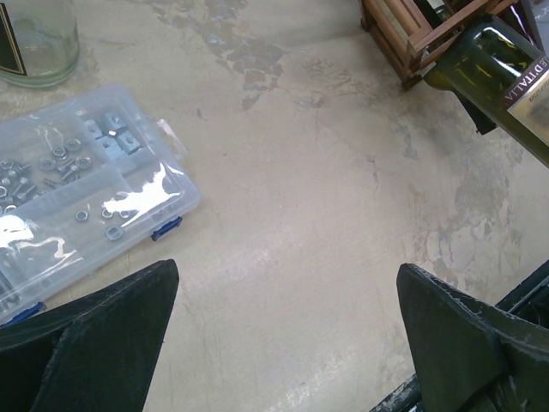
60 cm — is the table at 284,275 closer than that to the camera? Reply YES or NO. YES
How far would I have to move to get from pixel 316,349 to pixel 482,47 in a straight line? 34.6 cm
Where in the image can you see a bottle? 540,106
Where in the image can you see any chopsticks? Chopsticks not visible
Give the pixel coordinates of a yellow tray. Not in the image
